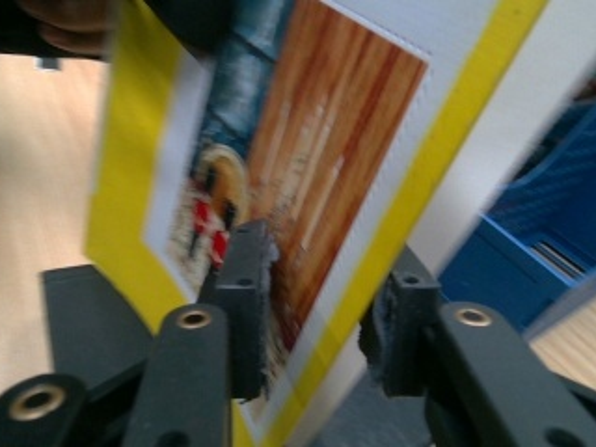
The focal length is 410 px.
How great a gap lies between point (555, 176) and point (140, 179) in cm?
34.7

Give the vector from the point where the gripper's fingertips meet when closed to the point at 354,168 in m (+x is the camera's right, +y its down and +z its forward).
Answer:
(0.012, -0.020, -0.008)

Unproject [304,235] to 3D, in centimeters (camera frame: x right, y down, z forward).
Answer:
(0.2, 0.3, 11.7)

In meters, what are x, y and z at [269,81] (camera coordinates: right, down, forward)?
(-0.009, -0.042, 0.120)

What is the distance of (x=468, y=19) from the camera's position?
0.273 feet

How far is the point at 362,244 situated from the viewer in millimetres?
104

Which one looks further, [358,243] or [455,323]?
[358,243]

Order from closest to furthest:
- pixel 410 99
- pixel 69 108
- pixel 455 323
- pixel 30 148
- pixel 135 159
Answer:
pixel 455 323 → pixel 410 99 → pixel 135 159 → pixel 30 148 → pixel 69 108

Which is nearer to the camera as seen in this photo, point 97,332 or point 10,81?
point 97,332

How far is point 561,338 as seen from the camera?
338mm

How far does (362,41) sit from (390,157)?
0.098 feet

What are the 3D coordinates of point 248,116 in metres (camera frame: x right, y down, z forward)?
(-0.016, -0.034, 0.128)

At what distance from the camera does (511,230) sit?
39.1 cm

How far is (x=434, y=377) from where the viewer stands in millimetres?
72

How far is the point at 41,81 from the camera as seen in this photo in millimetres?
409

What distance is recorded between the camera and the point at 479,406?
55 millimetres

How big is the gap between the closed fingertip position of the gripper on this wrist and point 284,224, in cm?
0.9

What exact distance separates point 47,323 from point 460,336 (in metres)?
0.175

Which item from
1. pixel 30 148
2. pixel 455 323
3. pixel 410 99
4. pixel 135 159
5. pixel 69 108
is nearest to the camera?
pixel 455 323

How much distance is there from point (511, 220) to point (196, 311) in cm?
37.0

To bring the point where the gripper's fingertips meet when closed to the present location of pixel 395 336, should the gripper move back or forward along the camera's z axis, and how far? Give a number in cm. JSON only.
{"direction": "back", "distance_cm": 3.5}

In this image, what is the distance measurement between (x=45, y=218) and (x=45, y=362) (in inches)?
4.43

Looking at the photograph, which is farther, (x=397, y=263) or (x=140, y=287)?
(x=140, y=287)

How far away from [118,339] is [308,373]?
0.099 metres

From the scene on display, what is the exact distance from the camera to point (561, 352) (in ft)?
1.060

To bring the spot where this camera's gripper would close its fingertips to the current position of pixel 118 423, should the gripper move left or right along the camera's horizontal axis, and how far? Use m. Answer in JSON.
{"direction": "left", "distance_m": 0.030}

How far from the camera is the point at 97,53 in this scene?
0.193 m
